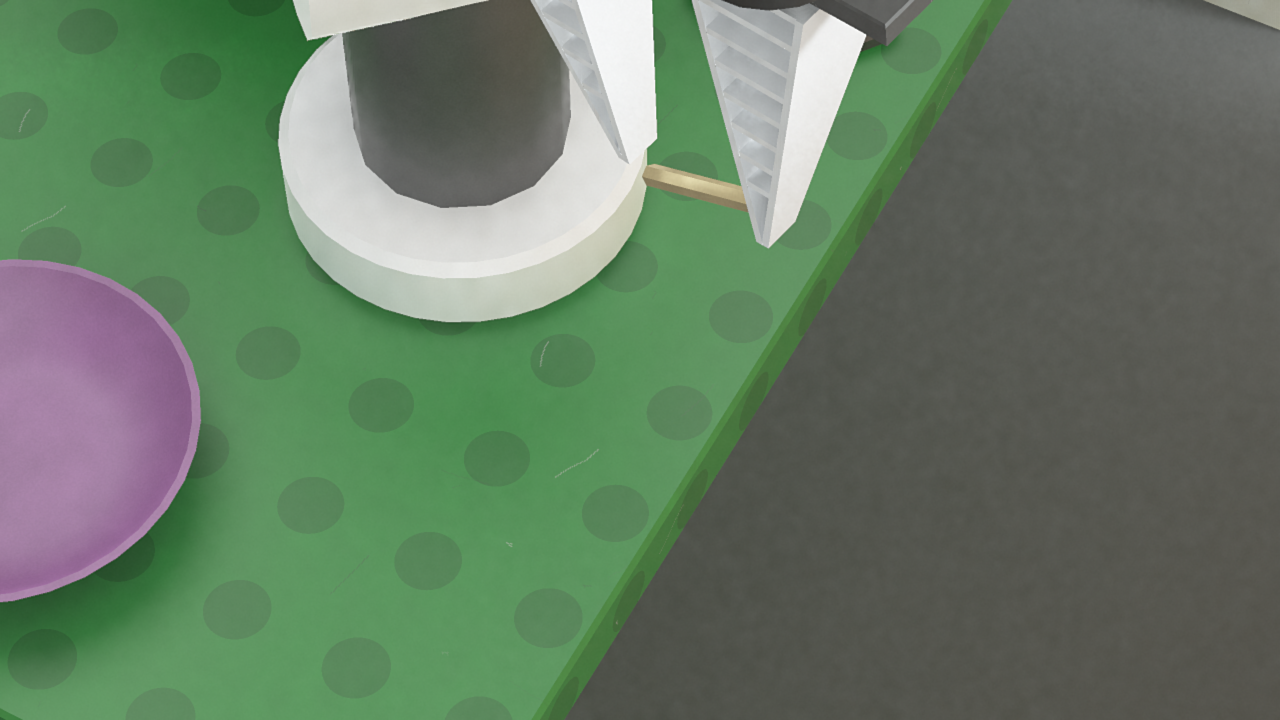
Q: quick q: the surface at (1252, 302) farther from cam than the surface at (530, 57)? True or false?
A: true
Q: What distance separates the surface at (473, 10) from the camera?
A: The depth is 40.9in.
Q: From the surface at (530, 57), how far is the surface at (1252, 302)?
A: The distance is about 36.8in.
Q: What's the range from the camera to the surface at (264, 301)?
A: I'd say 45.1in.
